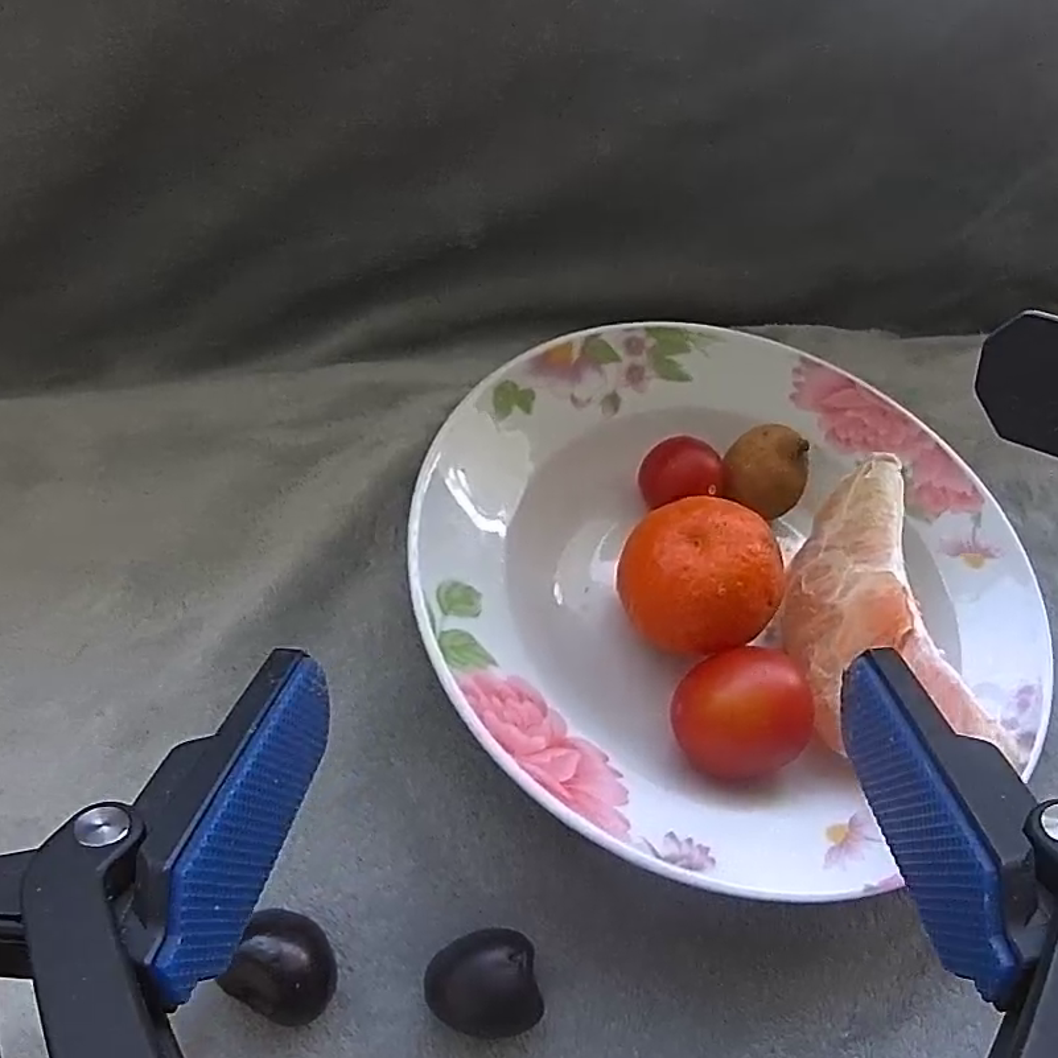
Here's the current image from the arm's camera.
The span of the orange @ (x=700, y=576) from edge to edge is 4.0 centimeters.
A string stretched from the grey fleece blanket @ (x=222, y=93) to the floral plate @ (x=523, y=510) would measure 15.0 centimeters.
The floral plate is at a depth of 21.3 centimeters.
